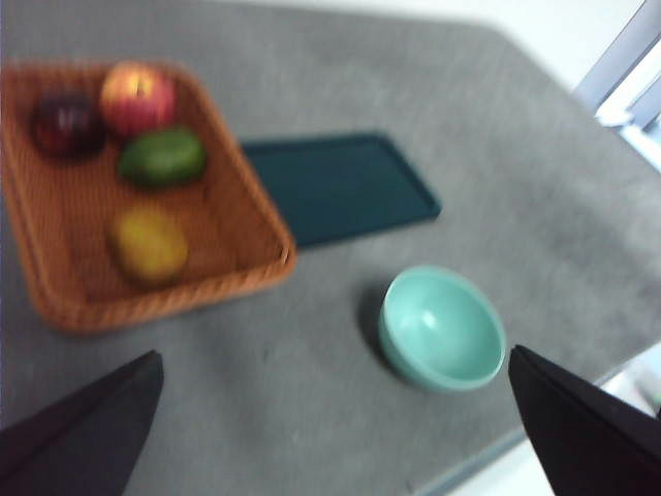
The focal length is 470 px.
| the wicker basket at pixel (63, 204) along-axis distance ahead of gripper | 29.6 cm |
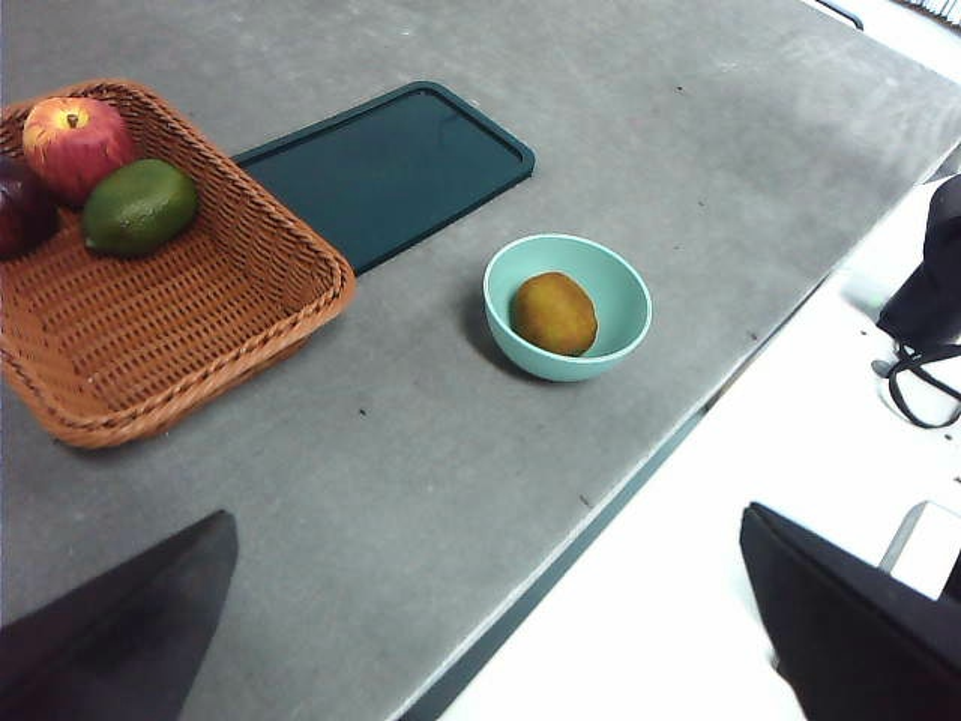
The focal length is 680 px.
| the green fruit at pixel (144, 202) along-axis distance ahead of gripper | 36.4 cm |
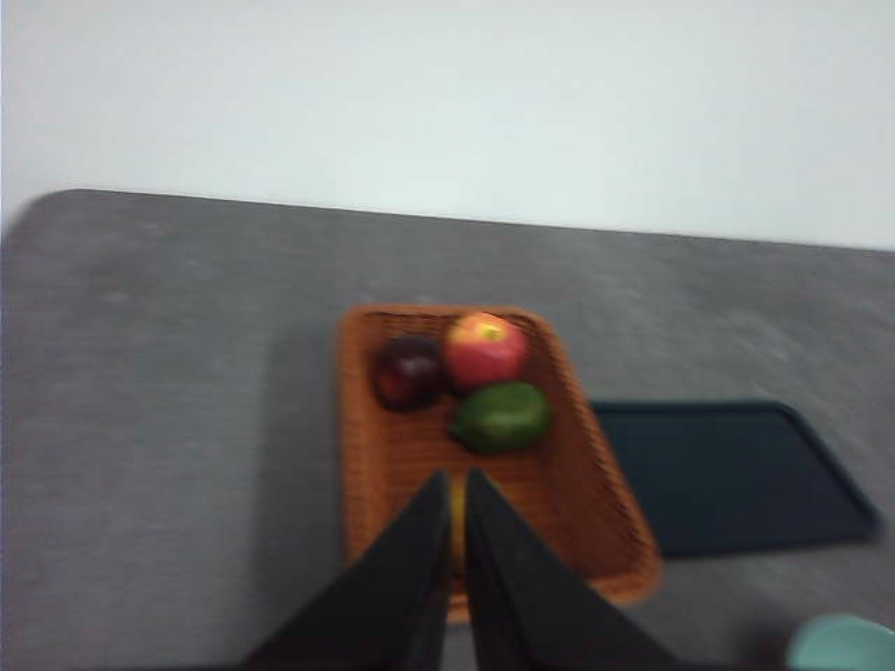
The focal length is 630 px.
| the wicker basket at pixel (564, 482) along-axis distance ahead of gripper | 31.2 cm |
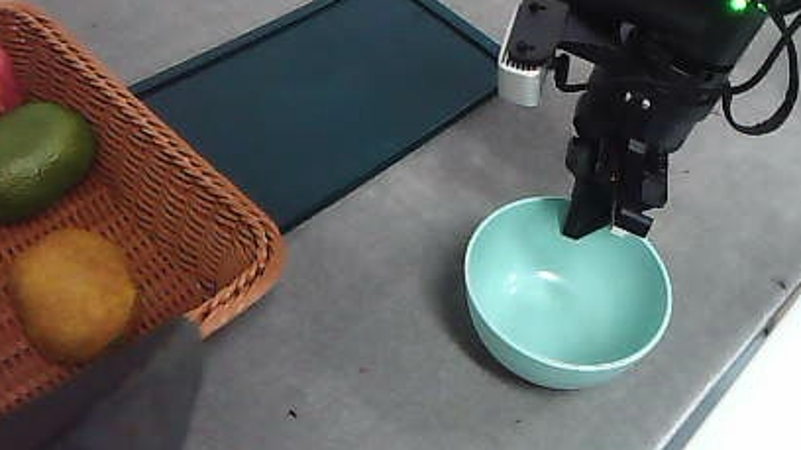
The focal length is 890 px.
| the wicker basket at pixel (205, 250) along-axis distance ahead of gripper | 34.5 cm |
